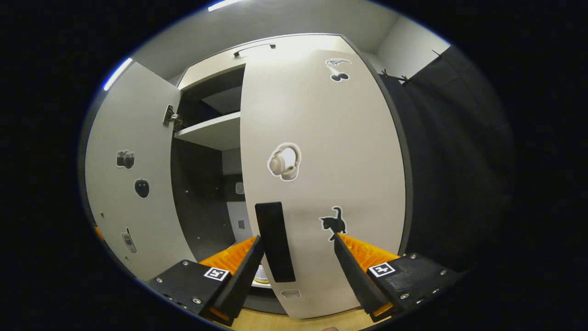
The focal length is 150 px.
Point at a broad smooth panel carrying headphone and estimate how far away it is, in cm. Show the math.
Location: (276, 164)
Edge pixels: (271, 155), (298, 165)
Apparent size = √((298 - 271)² + (165 - 155)²) = 29 px
Real size ≈ 4.0 cm
Depth = focal length · real size / apparent size = 150 · 4.0 / 29 = 20.7 cm
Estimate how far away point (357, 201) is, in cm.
18.6
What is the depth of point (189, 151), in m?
0.35
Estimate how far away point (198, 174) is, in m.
0.38
